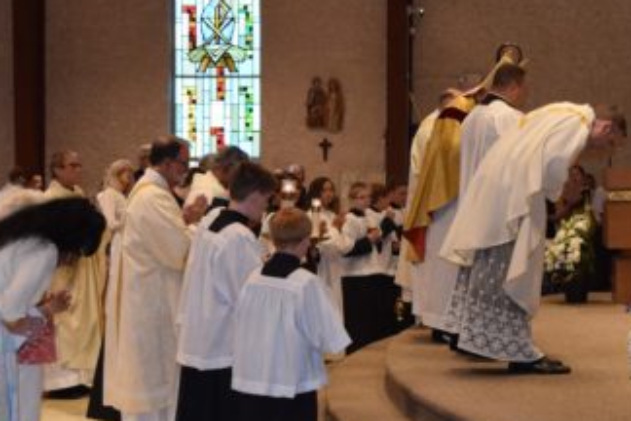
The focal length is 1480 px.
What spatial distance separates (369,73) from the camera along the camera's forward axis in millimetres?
16435

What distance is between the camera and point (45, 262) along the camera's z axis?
5.01m

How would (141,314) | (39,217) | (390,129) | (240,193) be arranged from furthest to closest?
1. (390,129)
2. (141,314)
3. (240,193)
4. (39,217)

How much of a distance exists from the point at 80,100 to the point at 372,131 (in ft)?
10.8

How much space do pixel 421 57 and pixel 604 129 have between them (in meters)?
9.61

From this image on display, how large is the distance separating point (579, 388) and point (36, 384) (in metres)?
2.44

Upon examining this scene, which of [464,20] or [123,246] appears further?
[464,20]

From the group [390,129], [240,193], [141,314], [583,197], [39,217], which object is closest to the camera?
[39,217]

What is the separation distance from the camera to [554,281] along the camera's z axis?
1127 centimetres

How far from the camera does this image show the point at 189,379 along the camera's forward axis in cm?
621

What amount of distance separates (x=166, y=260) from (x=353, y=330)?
13.5 feet

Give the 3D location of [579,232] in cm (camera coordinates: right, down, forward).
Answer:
(193, 16, 1075)

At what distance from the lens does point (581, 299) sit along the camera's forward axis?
1103 centimetres

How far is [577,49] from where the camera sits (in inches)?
630

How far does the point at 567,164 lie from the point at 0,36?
11.5m

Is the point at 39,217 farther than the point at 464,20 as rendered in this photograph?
No

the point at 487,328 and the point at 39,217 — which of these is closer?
the point at 39,217

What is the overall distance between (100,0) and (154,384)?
10.2m

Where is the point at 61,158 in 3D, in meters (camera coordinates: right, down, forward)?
(-1.48, -0.30, 8.90)

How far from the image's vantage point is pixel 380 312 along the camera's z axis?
11577 millimetres

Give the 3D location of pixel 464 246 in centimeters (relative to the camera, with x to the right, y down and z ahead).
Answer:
(69, 17, 685)

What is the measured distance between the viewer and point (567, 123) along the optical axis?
680 centimetres

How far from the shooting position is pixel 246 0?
55.3ft
